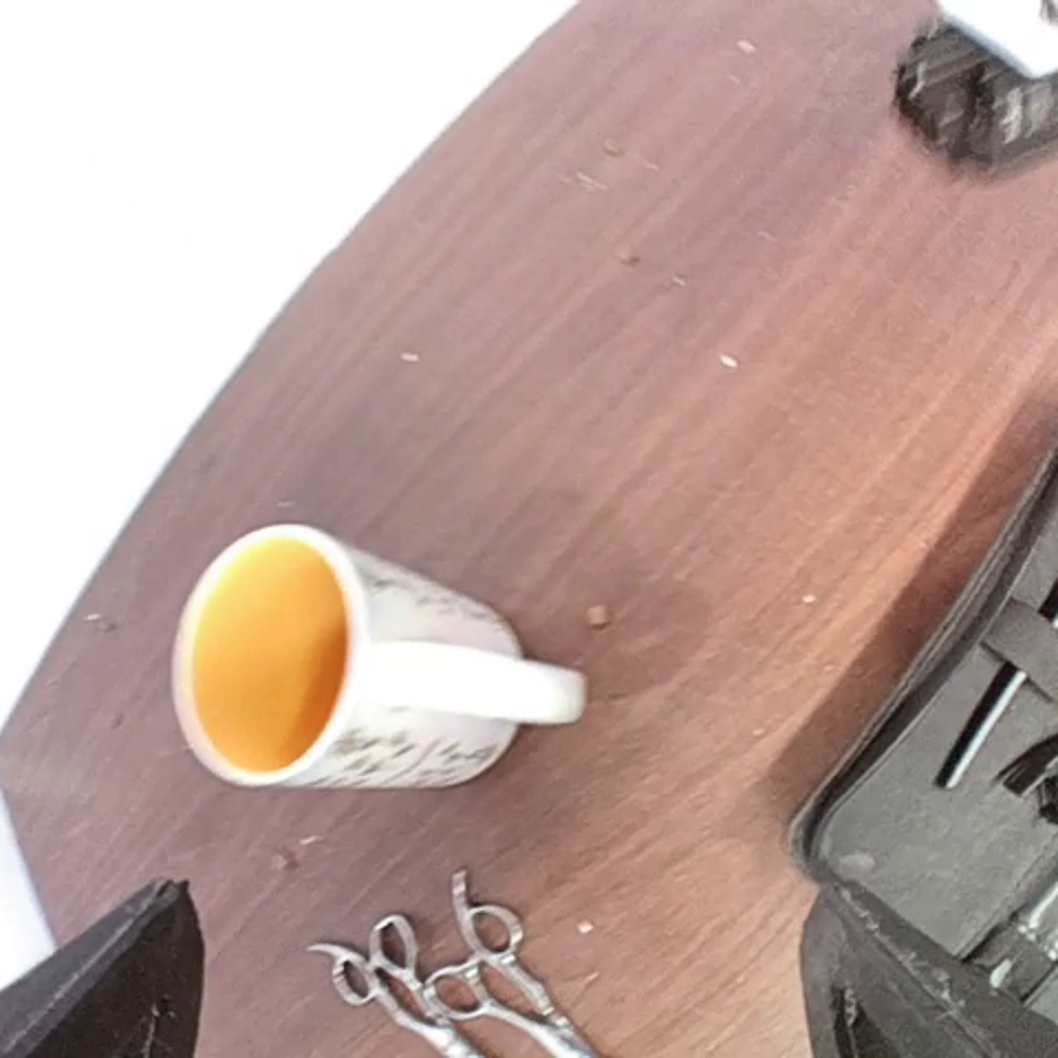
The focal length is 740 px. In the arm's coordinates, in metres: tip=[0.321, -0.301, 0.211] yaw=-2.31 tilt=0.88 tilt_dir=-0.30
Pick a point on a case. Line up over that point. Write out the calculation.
Case: at (1017, 887)
Going straight down, the gripper lands at: (742, 848)
Error right in the picture ≈ 0.104 m
Error up in the picture ≈ -0.024 m
Picture right, in the arm's axes = (cos(yaw), sin(yaw)) = (cos(-2.31), sin(-2.31)) = (-0.674, -0.739)
Picture up, in the arm's axes = (-sin(yaw), cos(yaw)) = (0.739, -0.674)
Move = error right × picture right + error up × picture up = 0.104 × (-0.674, -0.739) + (-0.024) × (0.739, -0.674) = (-0.088, -0.061) m
Goal = tip + move = (0.321, -0.301) + (-0.088, -0.061) = (0.233, -0.362) m
Distance to move = √((-0.088)² + (-0.061)²) = 0.107 m
Lined up before the move (within 0.02 m)? 0.107 ≥ 0.02, so no
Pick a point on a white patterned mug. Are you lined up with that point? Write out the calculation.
White patterned mug: at (287, 715)
Going straight down, the gripper lands at: (742, 848)
Error right in the picture ≈ -0.153 m
Error up in the picture ≈ 0.052 m
Picture right, in the arm's axes = (cos(yaw), sin(yaw)) = (cos(-2.31), sin(-2.31)) = (-0.674, -0.739)
Picture up, in the arm's axes = (-sin(yaw), cos(yaw)) = (0.739, -0.674)
Move = error right × picture right + error up × picture up = -0.153 × (-0.674, -0.739) + 0.052 × (0.739, -0.674) = (0.142, 0.078) m
Goal = tip + move = (0.321, -0.301) + (0.142, 0.078) = (0.463, -0.223) m
Distance to move = √(0.142² + 0.078²) = 0.162 m
Lined up (within 0.02 m)? 0.162 ≥ 0.02, so no
